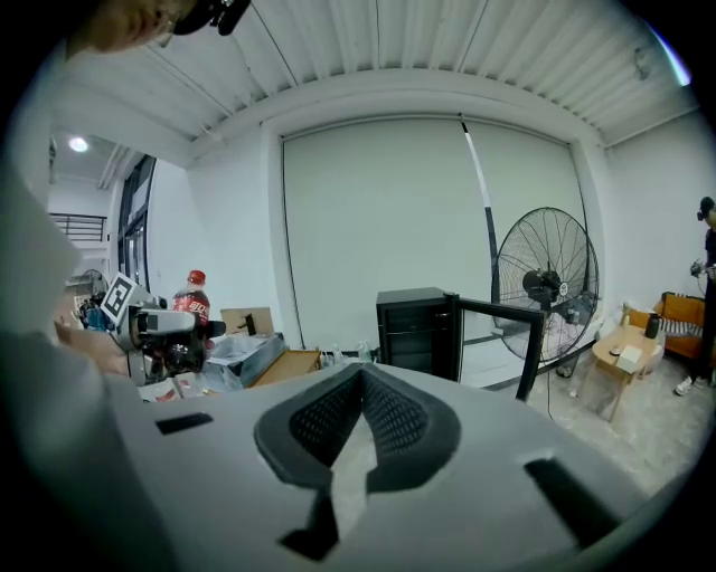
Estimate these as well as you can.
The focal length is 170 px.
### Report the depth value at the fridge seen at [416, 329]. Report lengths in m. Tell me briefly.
The depth of the fridge seen at [416, 329] is 0.86m.

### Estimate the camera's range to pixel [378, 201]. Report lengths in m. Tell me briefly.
The distance between the lens and pixel [378, 201] is 1.28m.

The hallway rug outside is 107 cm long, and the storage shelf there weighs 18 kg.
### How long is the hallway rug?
The hallway rug is 107 cm long.

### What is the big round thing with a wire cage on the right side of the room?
It is a large black fan.

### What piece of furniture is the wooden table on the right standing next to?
The wooden table is next to an orange seat.

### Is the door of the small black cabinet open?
Yes, its door is swung open.

